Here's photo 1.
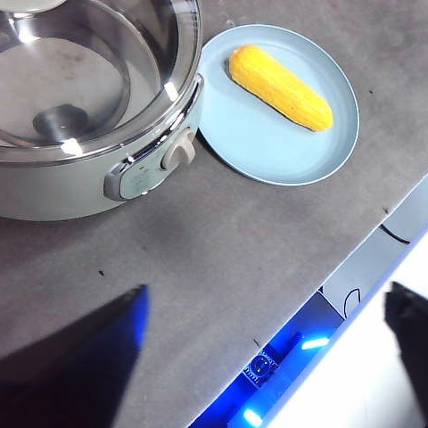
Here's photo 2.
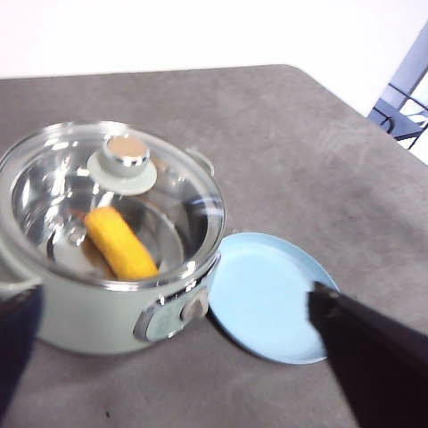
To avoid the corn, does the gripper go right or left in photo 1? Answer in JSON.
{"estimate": "left"}
